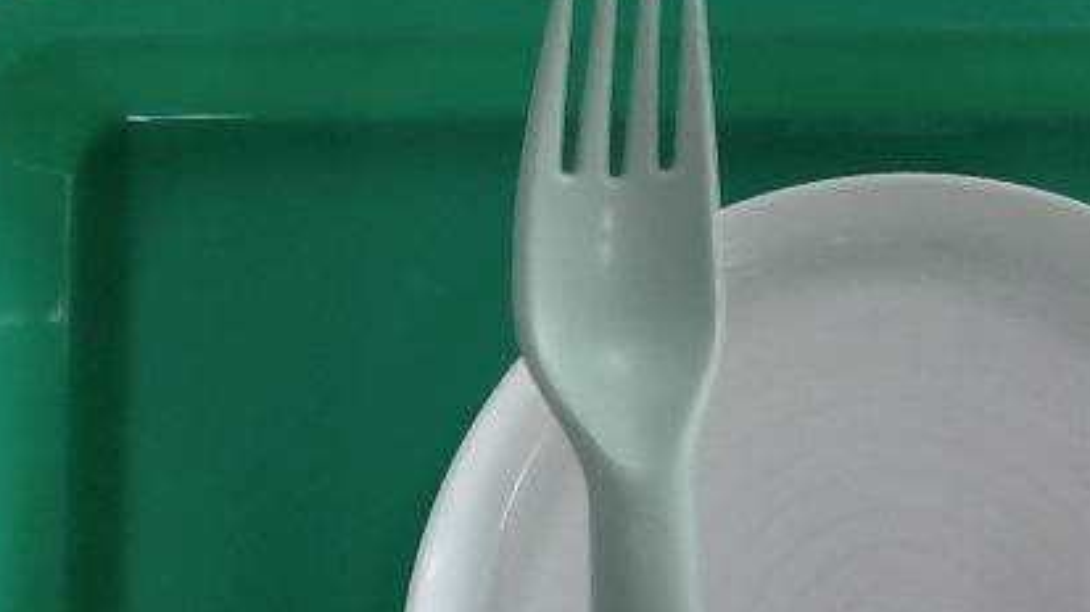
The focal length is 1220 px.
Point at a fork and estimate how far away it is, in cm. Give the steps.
Location: (618, 254)
Edge pixels: (540, 388), (709, 387)
Span in pixels = sqrt((709 - 540)^2 + (388 - 387)^2) = 169 px
Real span ≈ 2.0 cm
Distance from the camera = focal length * real span / span in pixels = 1220 * 2.0 / 169 = 14.4 cm
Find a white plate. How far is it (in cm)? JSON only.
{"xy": [1057, 536], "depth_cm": 23.9}
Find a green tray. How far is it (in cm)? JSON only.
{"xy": [188, 304], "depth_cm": 25.0}
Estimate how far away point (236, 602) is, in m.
0.245
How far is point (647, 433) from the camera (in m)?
0.144
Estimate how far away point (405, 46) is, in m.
0.230
